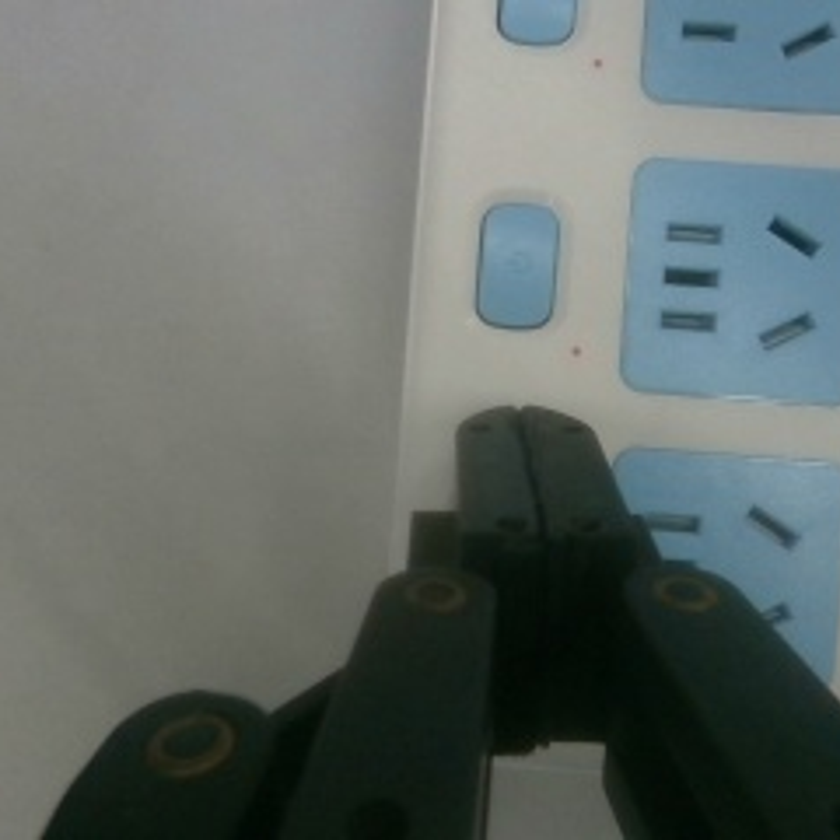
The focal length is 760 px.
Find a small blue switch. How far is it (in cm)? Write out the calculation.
Location: (519, 225)
Opposite edges: (513, 328), (522, 206)
Apparent size = sqrt((522 - 513)^2 + (328 - 206)^2) = 122 px
Real size ≈ 1.8 cm
Distance = focal length * real size / apparent size = 760 * 1.8 / 122 = 11.2 cm
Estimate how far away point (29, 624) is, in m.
0.144
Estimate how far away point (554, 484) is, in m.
0.081
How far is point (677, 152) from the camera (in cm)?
11.2
